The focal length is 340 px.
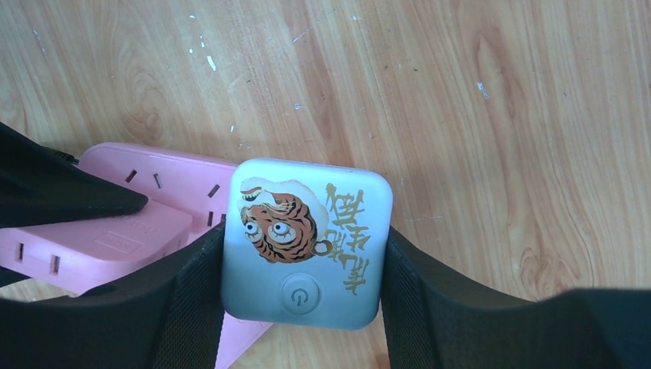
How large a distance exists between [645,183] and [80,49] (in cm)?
33.1

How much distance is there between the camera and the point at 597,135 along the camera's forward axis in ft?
0.624

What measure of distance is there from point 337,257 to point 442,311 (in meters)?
0.051

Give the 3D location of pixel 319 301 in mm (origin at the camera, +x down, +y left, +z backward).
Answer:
(39, 2, -115)

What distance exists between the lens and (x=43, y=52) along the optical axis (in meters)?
0.195

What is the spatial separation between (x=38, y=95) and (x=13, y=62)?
2.2 cm

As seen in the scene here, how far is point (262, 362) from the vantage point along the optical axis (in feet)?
0.765

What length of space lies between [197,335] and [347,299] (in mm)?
48

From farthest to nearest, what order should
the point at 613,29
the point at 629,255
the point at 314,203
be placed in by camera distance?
the point at 629,255 > the point at 613,29 > the point at 314,203

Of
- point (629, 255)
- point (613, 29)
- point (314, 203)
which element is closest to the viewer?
point (314, 203)

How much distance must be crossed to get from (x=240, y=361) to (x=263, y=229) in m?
0.164

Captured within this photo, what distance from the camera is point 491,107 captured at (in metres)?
0.190

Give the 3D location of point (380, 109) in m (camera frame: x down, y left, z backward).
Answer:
(-0.042, -0.031, -0.193)

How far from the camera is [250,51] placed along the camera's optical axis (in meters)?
0.190

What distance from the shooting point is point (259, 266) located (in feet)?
0.377

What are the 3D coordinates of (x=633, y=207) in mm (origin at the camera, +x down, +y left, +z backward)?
(13, -177, -198)

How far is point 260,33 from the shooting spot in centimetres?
18.7

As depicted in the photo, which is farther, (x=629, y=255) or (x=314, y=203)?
(x=629, y=255)

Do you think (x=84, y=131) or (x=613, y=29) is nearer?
(x=613, y=29)

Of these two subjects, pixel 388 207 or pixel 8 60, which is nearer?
pixel 388 207

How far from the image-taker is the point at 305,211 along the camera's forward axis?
115mm

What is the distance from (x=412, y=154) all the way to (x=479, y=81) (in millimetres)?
52

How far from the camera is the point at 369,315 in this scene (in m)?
0.117
